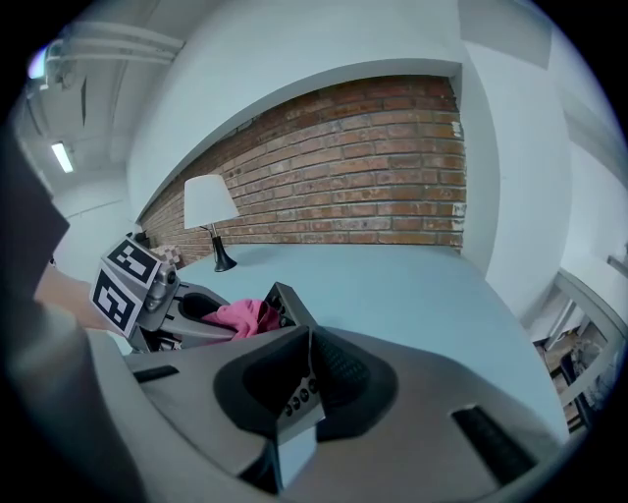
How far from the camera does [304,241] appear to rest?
703mm

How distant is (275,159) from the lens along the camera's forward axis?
0.612 meters

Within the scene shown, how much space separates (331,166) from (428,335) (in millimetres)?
600

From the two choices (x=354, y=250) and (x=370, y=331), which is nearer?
(x=370, y=331)

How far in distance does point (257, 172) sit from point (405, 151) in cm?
66.1

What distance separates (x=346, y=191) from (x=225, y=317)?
558 millimetres

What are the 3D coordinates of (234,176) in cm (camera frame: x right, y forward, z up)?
(-45.8, 73.6, 42.5)

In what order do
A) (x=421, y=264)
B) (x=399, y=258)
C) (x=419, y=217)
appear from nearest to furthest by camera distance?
(x=421, y=264)
(x=399, y=258)
(x=419, y=217)

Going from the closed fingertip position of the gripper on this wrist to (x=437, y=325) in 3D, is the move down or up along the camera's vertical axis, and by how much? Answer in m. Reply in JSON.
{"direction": "down", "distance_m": 0.076}

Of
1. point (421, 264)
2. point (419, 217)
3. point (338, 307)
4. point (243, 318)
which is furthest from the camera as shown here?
point (419, 217)

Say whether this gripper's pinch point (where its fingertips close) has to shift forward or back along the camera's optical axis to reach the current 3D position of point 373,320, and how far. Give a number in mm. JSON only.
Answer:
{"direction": "forward", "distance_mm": 134}

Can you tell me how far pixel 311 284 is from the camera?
38.0cm

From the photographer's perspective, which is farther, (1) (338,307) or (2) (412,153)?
(2) (412,153)

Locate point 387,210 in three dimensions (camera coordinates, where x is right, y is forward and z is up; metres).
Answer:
(0.277, 0.517, 0.151)

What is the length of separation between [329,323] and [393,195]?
49.1 centimetres

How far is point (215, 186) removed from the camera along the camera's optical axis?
0.424 meters

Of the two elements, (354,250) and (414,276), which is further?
(354,250)

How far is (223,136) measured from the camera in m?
0.610

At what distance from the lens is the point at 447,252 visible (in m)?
0.413

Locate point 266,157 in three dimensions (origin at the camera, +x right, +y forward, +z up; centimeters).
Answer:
(-22.8, 62.3, 44.5)

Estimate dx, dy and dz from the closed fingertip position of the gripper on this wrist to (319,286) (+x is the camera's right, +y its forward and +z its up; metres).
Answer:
(0.021, 0.260, -0.037)

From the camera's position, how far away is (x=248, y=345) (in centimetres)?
7.0

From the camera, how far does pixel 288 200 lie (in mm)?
662

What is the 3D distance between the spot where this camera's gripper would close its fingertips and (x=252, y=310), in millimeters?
104

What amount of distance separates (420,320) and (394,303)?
2.46 inches

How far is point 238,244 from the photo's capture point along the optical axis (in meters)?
0.892

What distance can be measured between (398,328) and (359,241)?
427 millimetres
